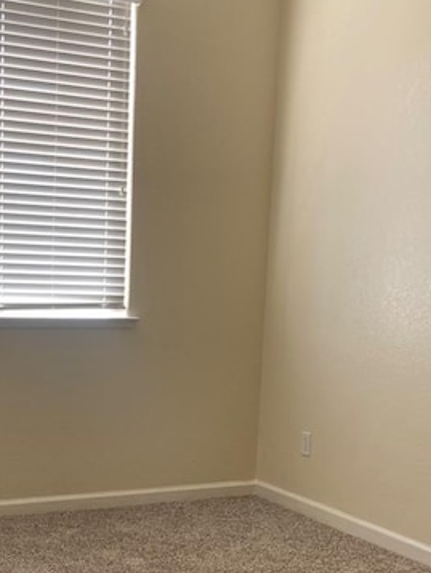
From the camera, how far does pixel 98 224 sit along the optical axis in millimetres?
4461

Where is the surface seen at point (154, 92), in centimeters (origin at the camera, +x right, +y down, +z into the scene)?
(-28, -87, 455)

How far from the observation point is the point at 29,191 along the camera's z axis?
4295mm

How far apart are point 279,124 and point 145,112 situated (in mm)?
713

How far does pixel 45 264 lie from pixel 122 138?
682mm

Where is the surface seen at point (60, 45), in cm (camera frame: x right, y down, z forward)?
(-68, -103, 435)

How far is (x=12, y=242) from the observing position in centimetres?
425

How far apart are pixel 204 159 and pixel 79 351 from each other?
1.10m

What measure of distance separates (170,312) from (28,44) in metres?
1.34

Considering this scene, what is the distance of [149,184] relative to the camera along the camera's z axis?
4548 mm

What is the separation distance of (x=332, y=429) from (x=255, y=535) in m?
0.63

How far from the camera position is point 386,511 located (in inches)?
159

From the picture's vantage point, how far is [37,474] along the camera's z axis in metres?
4.27

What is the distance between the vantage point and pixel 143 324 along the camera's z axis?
453cm

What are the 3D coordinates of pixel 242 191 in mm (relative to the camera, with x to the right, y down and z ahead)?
(126, -449, 4802)

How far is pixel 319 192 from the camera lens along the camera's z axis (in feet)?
14.9

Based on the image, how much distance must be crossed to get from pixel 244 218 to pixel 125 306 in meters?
0.76

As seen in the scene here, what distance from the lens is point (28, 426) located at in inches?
167
